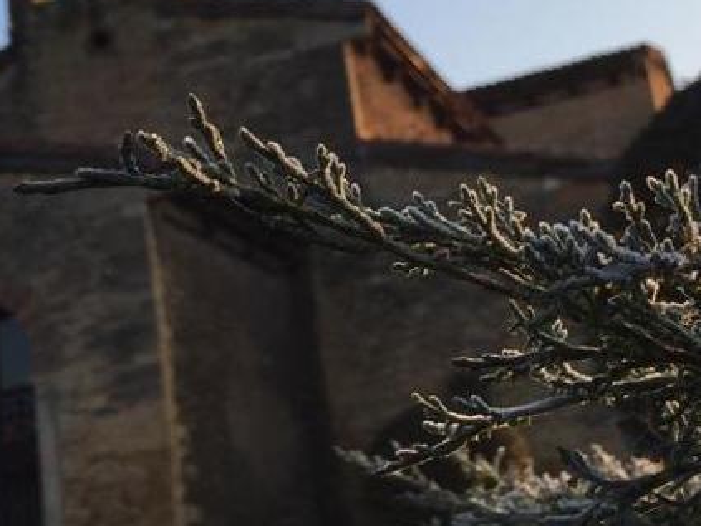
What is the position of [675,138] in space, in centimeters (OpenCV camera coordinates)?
(224, -86, 905)

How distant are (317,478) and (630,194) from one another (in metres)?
10.8

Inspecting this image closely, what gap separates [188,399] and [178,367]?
27cm

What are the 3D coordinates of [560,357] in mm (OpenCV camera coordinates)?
(355, 159, 2227)

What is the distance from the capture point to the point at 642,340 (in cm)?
219

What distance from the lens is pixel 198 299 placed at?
11.2 m

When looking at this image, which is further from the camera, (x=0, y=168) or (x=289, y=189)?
(x=0, y=168)

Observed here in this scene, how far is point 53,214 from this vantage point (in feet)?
35.8

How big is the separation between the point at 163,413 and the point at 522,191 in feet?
14.0

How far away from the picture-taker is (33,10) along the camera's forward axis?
1560 centimetres

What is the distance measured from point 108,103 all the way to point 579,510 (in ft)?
44.4

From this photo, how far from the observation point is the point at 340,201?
214 cm

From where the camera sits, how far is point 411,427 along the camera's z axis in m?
12.1

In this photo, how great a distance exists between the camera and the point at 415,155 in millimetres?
13078

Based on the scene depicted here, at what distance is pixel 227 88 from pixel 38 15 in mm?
2548

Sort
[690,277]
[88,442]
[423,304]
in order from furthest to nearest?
[423,304], [88,442], [690,277]

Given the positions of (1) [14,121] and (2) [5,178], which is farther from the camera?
(1) [14,121]

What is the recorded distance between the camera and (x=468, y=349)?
505 inches

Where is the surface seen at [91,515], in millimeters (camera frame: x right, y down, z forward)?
(-1971, 1923, 10216)

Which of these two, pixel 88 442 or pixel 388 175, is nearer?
pixel 88 442

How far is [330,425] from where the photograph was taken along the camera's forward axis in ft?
42.8

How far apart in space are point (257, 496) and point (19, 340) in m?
2.46

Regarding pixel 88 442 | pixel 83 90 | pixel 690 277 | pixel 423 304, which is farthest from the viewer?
pixel 83 90
